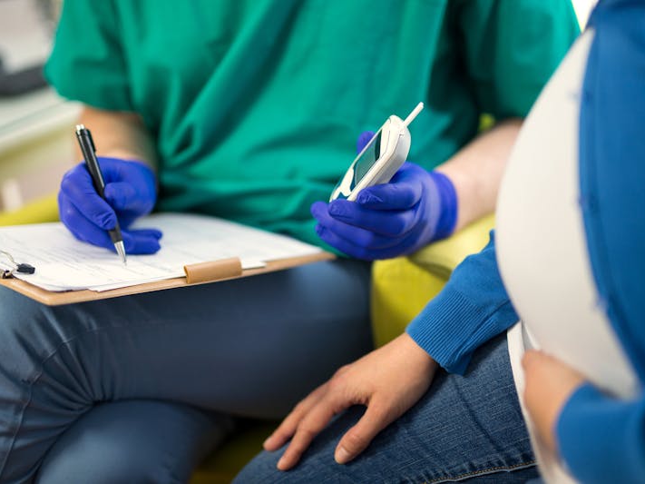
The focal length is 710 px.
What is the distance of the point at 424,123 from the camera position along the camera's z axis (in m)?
0.91

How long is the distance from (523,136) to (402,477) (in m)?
0.35

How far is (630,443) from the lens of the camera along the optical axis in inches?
14.7

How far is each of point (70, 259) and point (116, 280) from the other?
0.10 metres

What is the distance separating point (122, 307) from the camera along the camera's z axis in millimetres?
751

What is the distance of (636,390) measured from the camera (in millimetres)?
414

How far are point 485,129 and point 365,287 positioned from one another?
293 mm

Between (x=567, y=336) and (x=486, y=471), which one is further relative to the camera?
(x=486, y=471)

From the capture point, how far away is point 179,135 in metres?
0.95

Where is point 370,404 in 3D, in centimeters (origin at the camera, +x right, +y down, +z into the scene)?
(5, 15, 67)

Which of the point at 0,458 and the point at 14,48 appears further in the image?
the point at 14,48

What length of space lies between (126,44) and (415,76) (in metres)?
0.38

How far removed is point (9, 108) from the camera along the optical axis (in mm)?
1362

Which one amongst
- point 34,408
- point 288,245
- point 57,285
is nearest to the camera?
point 57,285

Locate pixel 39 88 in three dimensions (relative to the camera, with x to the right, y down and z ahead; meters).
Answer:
(-0.58, -0.32, 1.46)

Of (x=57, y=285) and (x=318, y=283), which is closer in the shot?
(x=57, y=285)

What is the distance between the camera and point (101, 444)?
2.37ft

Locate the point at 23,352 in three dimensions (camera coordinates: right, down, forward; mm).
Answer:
(-292, 108, 691)

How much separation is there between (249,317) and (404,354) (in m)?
0.20

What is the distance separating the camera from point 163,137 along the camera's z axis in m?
0.99

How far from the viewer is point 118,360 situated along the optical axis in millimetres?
746

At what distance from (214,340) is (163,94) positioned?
364mm

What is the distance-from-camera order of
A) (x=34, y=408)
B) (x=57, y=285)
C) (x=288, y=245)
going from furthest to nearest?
(x=288, y=245) > (x=34, y=408) > (x=57, y=285)
